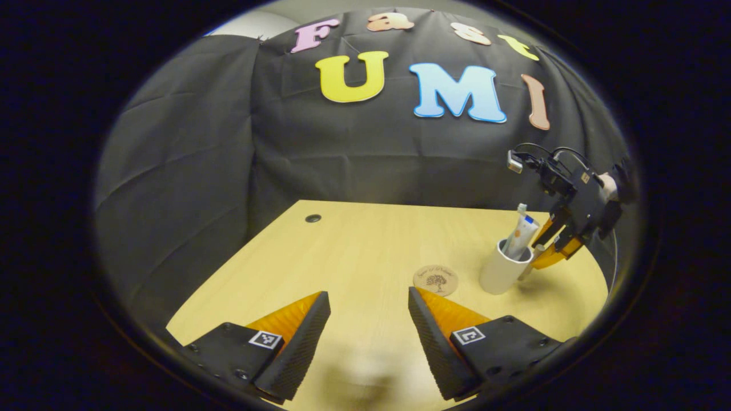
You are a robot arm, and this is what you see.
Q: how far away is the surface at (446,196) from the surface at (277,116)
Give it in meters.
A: 0.949 m.
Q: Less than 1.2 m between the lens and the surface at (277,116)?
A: Yes.
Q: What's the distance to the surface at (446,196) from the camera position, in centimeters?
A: 74.3 cm.
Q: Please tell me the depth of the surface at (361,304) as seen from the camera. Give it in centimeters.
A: 30.7 cm.
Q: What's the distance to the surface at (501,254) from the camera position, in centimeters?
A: 26.9 cm.
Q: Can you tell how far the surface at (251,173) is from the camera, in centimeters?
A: 87.0 cm.
